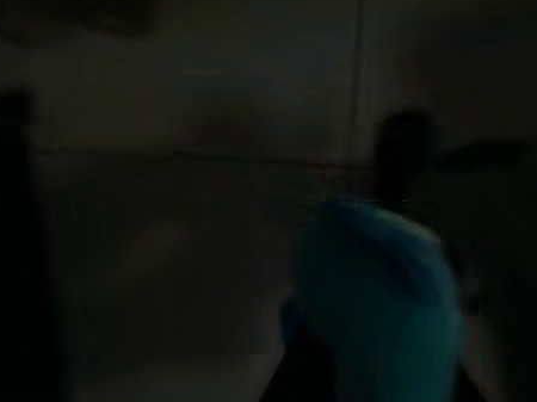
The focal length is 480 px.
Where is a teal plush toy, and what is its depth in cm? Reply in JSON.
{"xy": [375, 285], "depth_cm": 7.0}
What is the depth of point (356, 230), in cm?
7.3
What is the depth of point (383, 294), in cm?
7.0
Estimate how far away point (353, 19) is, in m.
0.532
